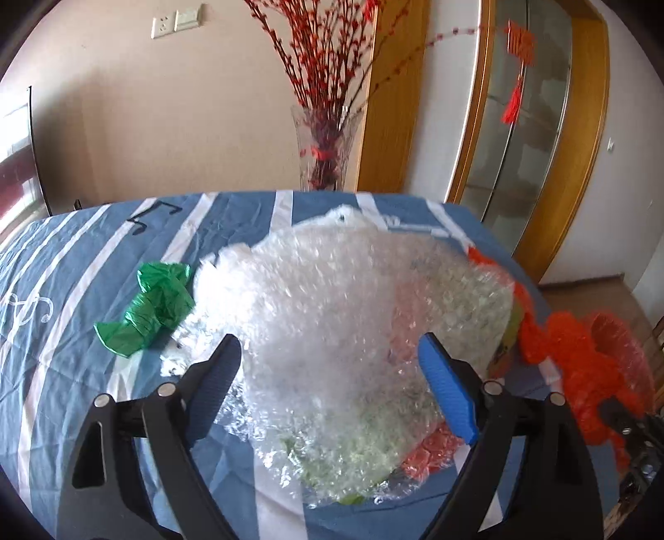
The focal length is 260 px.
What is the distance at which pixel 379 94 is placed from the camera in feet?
2.015

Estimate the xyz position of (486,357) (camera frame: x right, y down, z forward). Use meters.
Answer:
(0.089, 0.049, 0.120)

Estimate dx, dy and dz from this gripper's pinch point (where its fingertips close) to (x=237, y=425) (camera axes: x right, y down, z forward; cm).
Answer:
(-6.2, 6.9, 1.0)

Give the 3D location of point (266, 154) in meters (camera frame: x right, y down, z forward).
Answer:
(-0.202, -0.372, 0.732)

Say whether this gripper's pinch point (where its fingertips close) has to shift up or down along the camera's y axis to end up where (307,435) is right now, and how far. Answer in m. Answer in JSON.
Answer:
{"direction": "down", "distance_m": 0.048}

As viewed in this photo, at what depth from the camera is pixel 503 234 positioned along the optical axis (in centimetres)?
142.5

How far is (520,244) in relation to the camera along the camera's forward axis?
1451mm

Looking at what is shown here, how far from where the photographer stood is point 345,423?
4.22 inches

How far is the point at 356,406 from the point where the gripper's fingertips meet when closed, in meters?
0.038

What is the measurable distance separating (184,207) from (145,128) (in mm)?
572

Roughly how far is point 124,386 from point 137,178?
2.894ft

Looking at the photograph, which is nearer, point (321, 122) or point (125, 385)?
point (125, 385)

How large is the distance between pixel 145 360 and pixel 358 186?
0.793m

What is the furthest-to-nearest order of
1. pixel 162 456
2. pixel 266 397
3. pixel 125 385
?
pixel 125 385, pixel 266 397, pixel 162 456

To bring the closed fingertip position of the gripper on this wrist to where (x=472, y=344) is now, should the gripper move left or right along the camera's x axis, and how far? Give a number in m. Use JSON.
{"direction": "right", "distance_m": 0.080}

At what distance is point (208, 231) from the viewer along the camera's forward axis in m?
0.312

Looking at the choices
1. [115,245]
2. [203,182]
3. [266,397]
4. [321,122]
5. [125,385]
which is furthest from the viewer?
[203,182]

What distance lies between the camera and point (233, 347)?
9.5 cm

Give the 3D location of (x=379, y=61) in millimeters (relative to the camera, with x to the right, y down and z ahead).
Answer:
(143, -610, 544)

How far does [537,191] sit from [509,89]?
736mm

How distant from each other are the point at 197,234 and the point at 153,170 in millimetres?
662

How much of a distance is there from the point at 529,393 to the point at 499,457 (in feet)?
0.664

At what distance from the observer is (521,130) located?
0.949 metres

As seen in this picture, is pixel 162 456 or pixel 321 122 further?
pixel 321 122

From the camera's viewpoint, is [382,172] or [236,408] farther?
[382,172]

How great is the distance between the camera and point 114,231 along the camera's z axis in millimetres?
303

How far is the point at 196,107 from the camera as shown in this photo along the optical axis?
0.586m
